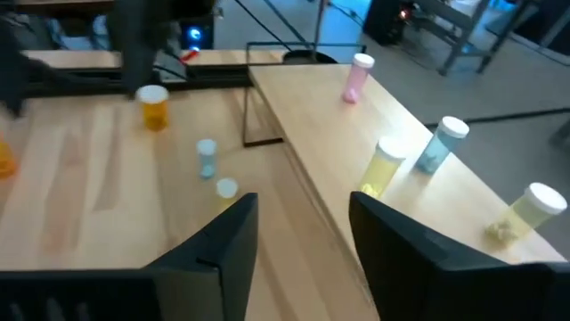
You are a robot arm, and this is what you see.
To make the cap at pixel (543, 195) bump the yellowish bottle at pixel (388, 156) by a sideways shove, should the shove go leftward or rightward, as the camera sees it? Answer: Leftward
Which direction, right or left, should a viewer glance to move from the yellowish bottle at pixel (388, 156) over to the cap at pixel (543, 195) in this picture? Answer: Right
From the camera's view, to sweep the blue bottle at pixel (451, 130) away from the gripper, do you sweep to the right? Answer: Yes
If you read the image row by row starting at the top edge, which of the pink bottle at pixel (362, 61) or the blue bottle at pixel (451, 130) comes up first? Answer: The pink bottle
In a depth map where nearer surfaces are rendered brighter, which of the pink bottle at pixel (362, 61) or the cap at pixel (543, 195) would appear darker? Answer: The pink bottle
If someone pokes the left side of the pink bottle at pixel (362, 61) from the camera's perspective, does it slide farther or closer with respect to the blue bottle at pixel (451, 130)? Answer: Closer
